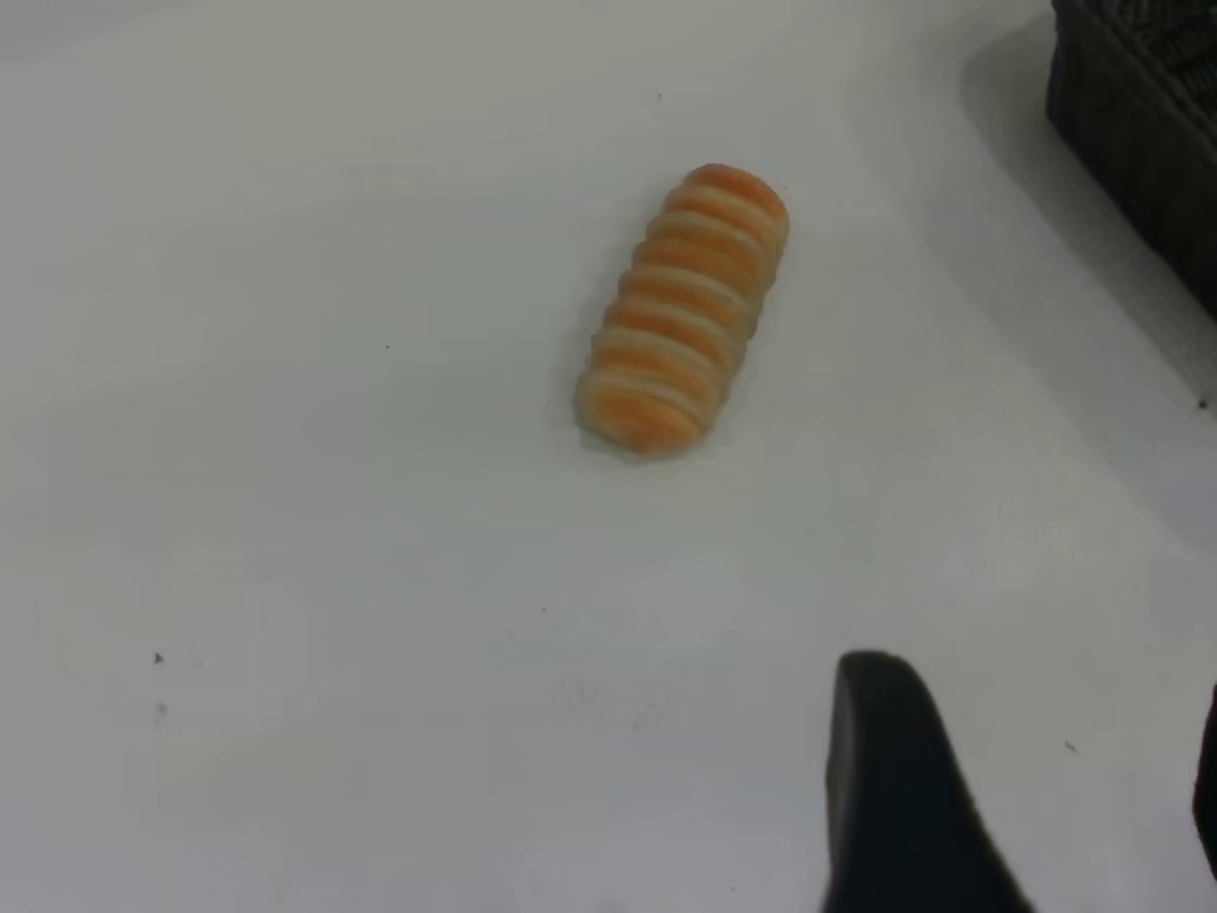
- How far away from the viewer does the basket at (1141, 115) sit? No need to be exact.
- 21 inches
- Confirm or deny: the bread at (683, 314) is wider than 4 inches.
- No
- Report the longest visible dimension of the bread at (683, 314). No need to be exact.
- 6 inches
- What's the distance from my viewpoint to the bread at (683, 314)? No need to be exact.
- 20 inches
